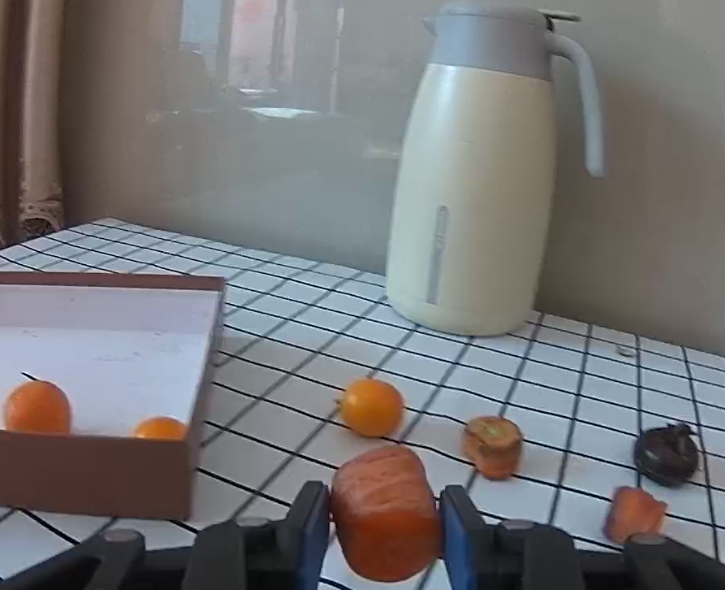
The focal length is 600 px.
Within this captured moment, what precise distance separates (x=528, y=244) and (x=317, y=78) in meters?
0.311

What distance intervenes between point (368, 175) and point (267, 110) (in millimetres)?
146

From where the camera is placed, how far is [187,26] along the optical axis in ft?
2.241

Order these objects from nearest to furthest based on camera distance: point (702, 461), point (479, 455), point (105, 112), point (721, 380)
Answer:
point (479, 455), point (702, 461), point (721, 380), point (105, 112)

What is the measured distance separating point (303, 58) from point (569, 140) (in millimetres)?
301

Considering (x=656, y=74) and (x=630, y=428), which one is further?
(x=656, y=74)

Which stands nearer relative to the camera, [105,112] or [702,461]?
[702,461]

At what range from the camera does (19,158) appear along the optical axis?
0.733 metres

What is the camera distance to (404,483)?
0.444ft

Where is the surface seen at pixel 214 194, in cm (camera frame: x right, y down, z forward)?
(-18.2, -12.5, 72.6)

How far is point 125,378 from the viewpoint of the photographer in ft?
1.253

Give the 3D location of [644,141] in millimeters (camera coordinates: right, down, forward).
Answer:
(265, -151, 520)

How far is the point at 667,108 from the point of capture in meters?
0.502

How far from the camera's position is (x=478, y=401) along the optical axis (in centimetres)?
40.4

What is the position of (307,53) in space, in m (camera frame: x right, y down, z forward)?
(-0.062, -0.269, 0.634)

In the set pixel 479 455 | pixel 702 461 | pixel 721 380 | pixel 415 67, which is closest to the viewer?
pixel 479 455

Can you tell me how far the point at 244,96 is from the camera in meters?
0.678

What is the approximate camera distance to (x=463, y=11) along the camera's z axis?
444 millimetres

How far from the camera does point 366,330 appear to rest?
1.645 ft

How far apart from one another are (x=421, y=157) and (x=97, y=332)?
0.291m

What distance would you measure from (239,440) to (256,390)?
5.9 cm

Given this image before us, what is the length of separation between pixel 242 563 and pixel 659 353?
51.8cm

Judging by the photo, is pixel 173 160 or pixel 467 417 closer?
pixel 467 417
